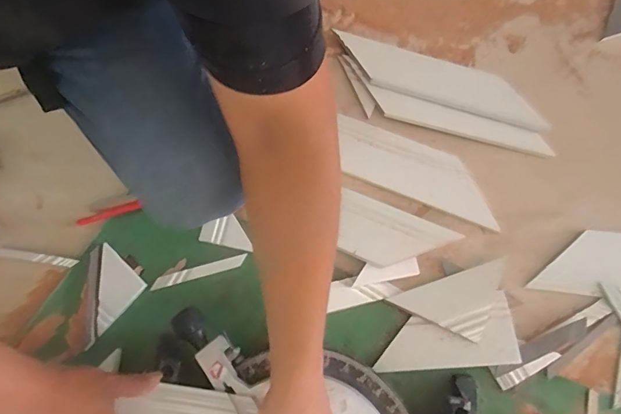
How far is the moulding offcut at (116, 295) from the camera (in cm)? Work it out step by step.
Edge pixels: (102, 243), (102, 334)
Real span ≈ 13.8 cm
Span in pixels = 334 − 243 = 91 px
Focal length ≈ 420 px
Distance from the camera = focal length × real span ÷ span in pixels = 420 × 13.8 ÷ 91 = 63.7 cm
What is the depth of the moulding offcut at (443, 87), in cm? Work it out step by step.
Edge pixels: (336, 32), (549, 129)
Real span ≈ 41.2 cm
Span in pixels = √((549 − 336)² + (129 − 32)²) = 234 px
Distance from the camera = focal length × real span ÷ span in pixels = 420 × 41.2 ÷ 234 = 73.9 cm
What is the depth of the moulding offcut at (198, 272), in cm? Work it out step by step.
Edge pixels: (153, 284), (245, 259)
Real span ≈ 14.6 cm
Span in pixels = √((245 − 153)² + (284 − 259)²) = 95 px
Distance from the camera = focal length × real span ÷ span in pixels = 420 × 14.6 ÷ 95 = 64.5 cm
